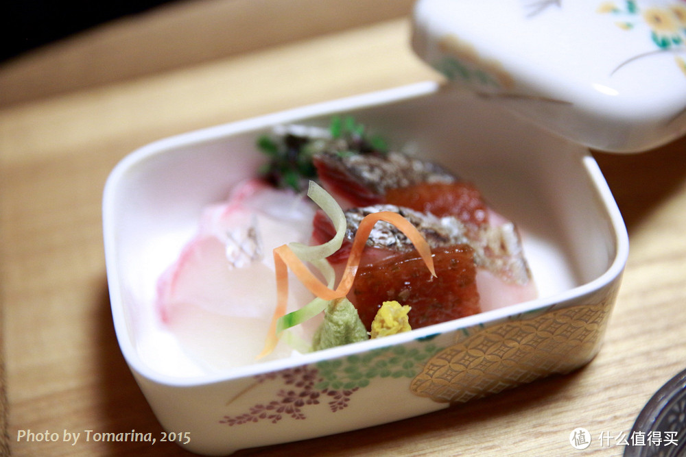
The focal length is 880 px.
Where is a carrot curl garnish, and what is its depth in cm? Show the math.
Pixel: (349, 272)
Edge pixels: (257, 357), (405, 218)
Apparent span = sqrt((405 - 257)**2 + (357 - 218)**2) = 203 px
Real span ~ 4.7 cm
Depth = focal length * real span / apparent span = 880 * 4.7 / 203 = 20.4 cm
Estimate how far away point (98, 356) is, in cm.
23.1
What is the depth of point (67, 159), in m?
0.28
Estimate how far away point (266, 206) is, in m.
0.24
